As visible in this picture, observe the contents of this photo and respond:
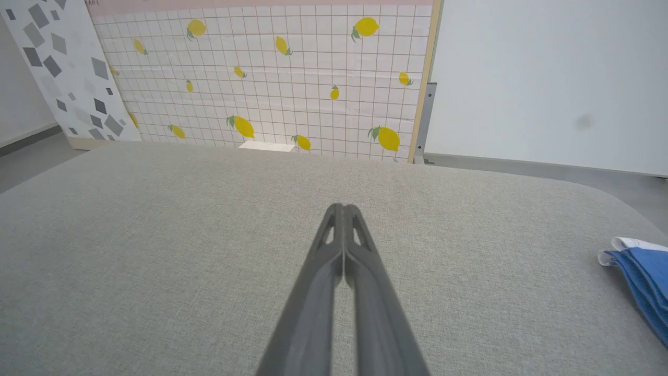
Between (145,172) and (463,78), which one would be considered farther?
(463,78)

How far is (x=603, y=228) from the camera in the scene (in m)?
0.325

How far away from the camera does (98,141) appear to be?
4.272ft

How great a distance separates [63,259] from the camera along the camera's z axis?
0.922 ft

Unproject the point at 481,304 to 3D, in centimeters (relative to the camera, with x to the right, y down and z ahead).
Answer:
(13.4, 10.8, 23.4)

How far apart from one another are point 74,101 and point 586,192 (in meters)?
1.879

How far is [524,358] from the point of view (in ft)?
0.647

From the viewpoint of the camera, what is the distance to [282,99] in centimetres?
95.8

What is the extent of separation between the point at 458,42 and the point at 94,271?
3.625 ft

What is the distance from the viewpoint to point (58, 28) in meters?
0.986

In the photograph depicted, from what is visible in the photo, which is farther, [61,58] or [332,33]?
[61,58]

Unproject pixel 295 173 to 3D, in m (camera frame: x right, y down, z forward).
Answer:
(-0.066, -0.023, 0.431)

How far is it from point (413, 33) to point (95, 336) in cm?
91.3

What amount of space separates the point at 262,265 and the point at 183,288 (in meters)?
0.078

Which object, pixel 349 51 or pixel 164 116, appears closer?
pixel 349 51

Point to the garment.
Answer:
(644,269)

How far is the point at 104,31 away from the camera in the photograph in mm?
955

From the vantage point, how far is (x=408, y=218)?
33.2 cm
